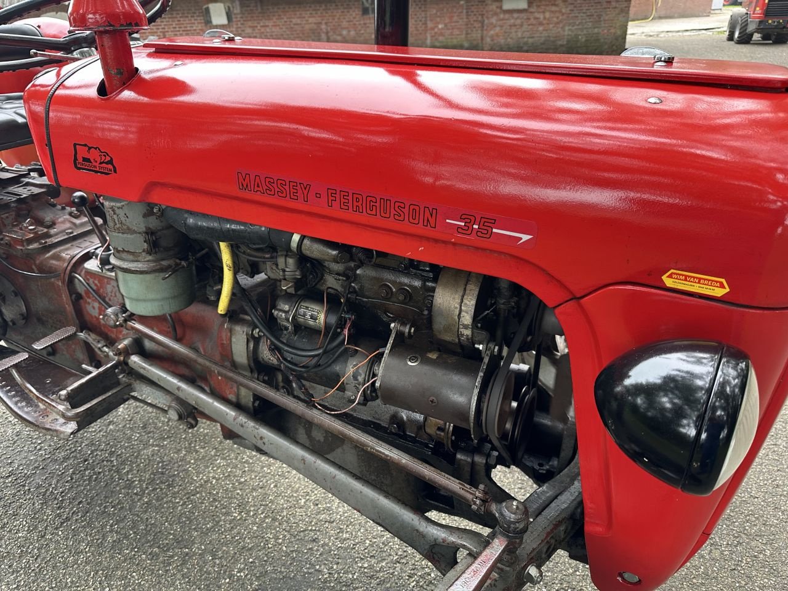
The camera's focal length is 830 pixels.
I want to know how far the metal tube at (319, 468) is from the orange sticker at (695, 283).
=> around 0.77 metres
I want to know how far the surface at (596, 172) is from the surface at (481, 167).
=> around 0.15 metres
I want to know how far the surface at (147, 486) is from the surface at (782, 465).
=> around 1.51 metres
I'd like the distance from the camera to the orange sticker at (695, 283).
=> around 1.03 metres
